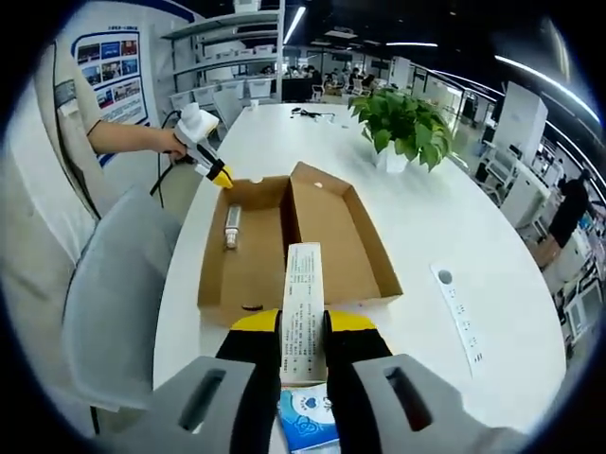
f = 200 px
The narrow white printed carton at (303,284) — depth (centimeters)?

The distance between the lens and the narrow white printed carton at (303,284) is 13.1 cm.

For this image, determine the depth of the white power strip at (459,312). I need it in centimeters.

The camera sees the white power strip at (459,312) at a depth of 28.8 cm.

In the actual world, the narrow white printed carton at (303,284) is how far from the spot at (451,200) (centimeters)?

The direct distance between the narrow white printed carton at (303,284) and the spot at (451,200) works out to 70.3 cm.

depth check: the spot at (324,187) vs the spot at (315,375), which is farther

Looking at the spot at (324,187) and the spot at (315,375), the one further back is the spot at (324,187).

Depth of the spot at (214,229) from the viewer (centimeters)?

The depth of the spot at (214,229) is 33.6 cm.

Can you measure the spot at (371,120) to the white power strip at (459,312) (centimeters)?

A straight line from the spot at (371,120) to the white power strip at (459,312) would be 59.9 cm long.

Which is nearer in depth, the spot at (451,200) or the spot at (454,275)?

Between the spot at (451,200) and the spot at (454,275), the one closer to the camera is the spot at (454,275).

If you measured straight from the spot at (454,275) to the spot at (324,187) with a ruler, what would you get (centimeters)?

The segment joining the spot at (454,275) and the spot at (324,187) has a length of 38.7 cm.

